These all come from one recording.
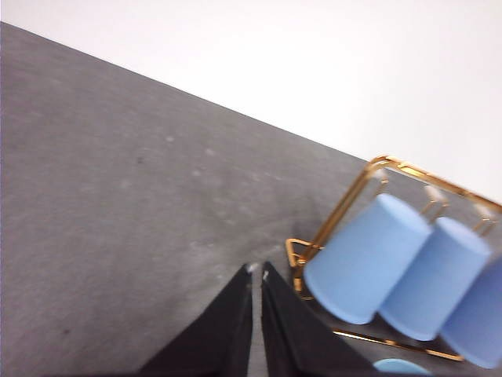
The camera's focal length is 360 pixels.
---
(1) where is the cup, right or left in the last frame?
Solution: right
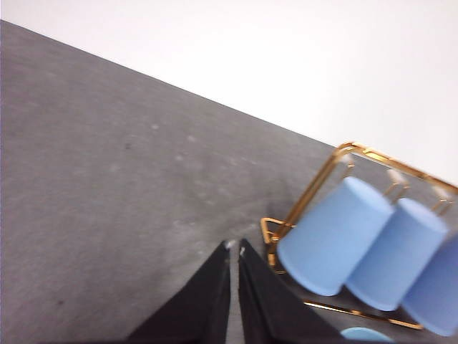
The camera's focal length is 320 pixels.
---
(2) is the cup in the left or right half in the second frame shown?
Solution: right
